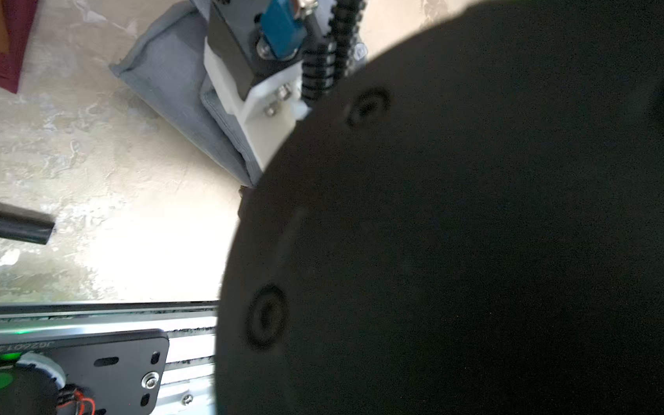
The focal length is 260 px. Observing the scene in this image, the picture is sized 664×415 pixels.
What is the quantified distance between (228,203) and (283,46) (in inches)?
7.25

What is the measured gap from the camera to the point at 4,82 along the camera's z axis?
0.140 meters

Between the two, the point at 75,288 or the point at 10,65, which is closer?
the point at 10,65

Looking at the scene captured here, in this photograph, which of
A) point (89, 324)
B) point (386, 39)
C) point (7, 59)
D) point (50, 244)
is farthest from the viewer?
point (386, 39)

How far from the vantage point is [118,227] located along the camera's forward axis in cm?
19.7

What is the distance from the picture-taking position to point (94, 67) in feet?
0.558

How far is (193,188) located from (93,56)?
0.112 m

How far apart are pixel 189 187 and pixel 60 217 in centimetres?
8.7

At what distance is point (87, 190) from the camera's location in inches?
7.11

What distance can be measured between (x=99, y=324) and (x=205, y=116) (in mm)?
178

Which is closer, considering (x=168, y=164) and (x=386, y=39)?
(x=168, y=164)

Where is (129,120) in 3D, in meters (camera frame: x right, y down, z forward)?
(-0.157, -0.063, 0.189)

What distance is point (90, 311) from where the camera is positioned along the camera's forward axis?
196mm

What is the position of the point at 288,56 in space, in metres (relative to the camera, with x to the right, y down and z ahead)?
(-0.018, -0.057, 0.102)

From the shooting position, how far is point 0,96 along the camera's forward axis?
14.5 cm

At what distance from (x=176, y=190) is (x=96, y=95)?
84 millimetres

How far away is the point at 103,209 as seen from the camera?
18.9 centimetres

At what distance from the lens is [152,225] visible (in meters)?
0.213

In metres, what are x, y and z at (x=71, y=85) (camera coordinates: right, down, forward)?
(-0.180, -0.079, 0.164)

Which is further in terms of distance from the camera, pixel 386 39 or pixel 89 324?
pixel 386 39

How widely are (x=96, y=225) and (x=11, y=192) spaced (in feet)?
0.161

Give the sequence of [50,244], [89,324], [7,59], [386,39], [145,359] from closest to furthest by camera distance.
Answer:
[7,59] → [50,244] → [89,324] → [145,359] → [386,39]

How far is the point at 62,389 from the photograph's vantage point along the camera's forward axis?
179 millimetres
